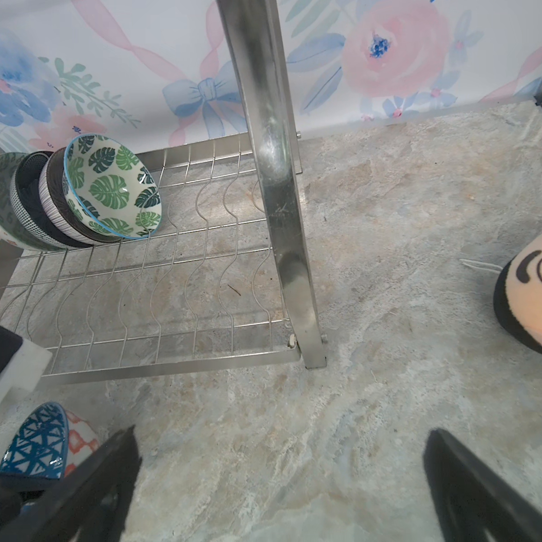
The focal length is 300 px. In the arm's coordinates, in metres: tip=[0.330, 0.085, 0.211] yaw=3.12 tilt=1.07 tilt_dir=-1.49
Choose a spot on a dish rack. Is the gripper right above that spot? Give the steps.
Dish rack: pixel (279, 187)
Going straight down, the gripper lands at: (321, 473)
Error right in the picture ~ 0.000 m
Error up in the picture ~ 0.115 m
Picture right, in the arm's axes = (cos(yaw), sin(yaw)) = (cos(3.12), sin(3.12)) = (-1.000, 0.022)
Picture up, in the arm's axes = (-sin(yaw), cos(yaw)) = (-0.022, -1.000)
Move = error right * picture right + error up * picture up = 0.000 * (-1.000, 0.022) + 0.115 * (-0.022, -1.000) = (-0.003, -0.115) m
Goal = tip + move = (0.330, 0.085) + (-0.003, -0.115) = (0.327, -0.030) m
Distance to move = sqrt((-0.003)**2 + (-0.115)**2) = 0.115 m
Lined up (within 0.02 m)? 0.115 >= 0.02, so no
